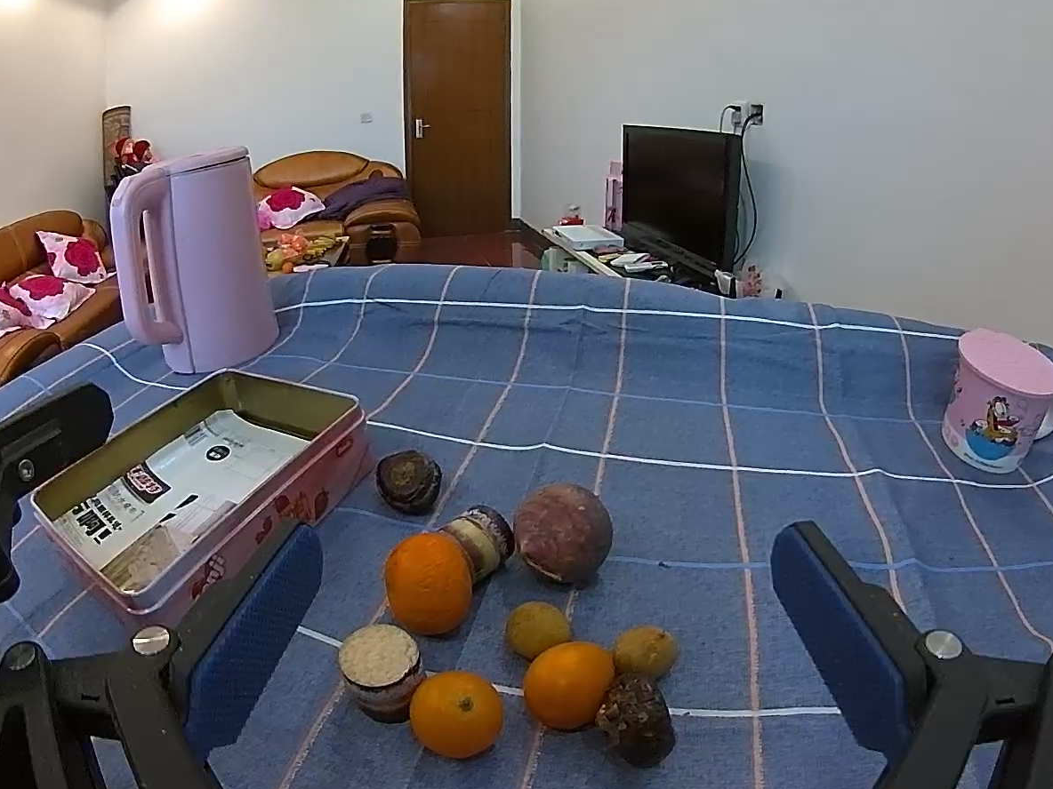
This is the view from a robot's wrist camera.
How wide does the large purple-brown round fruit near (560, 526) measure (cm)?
4.7

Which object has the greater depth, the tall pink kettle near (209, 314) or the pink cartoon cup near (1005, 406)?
tall pink kettle

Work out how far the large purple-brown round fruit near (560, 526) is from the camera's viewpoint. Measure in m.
0.248

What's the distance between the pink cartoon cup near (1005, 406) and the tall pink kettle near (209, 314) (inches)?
27.5

